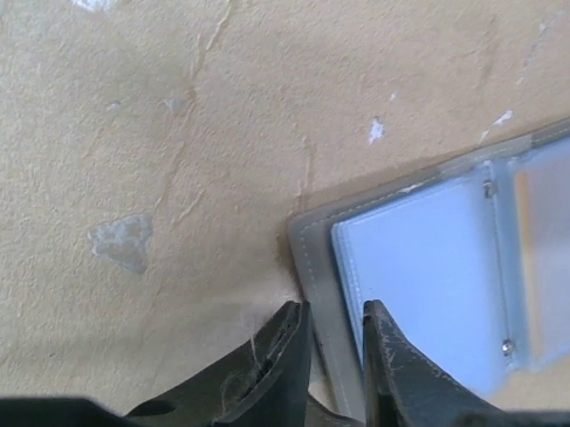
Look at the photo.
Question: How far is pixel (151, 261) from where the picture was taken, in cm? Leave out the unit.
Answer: 15

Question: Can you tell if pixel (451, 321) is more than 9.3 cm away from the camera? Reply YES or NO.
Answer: YES.

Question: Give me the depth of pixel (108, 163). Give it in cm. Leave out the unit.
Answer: 15

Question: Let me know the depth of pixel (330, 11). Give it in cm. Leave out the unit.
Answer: 15

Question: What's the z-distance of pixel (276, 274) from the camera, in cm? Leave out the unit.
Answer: 17

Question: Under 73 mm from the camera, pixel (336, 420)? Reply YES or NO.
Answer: NO.

